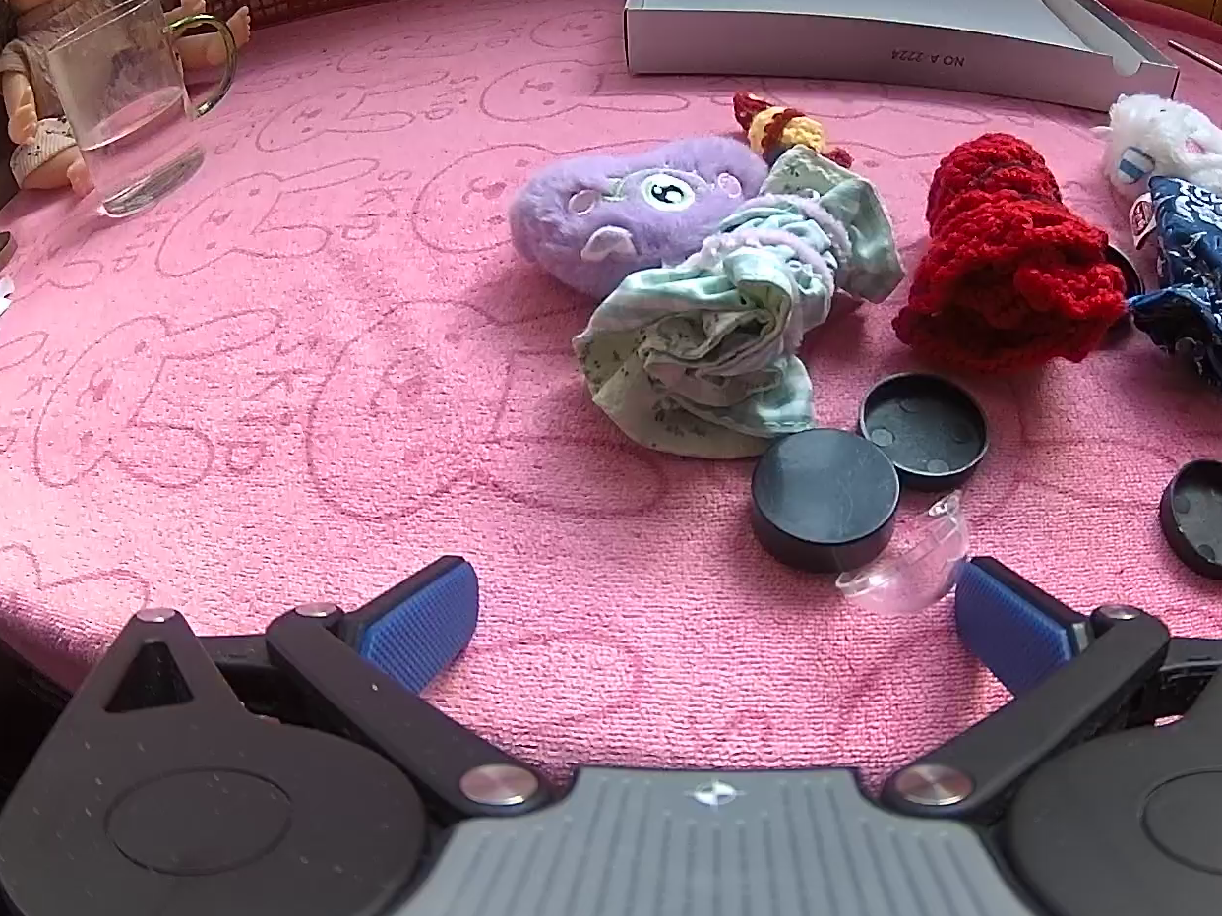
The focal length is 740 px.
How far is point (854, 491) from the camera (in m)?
0.157
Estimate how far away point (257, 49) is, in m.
0.468
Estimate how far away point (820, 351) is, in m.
0.204
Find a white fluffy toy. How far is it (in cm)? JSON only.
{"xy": [1153, 137], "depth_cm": 23.8}
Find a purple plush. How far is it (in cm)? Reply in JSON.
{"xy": [596, 221], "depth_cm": 19.4}
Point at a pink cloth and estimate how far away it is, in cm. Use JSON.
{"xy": [295, 382], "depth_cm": 19.7}
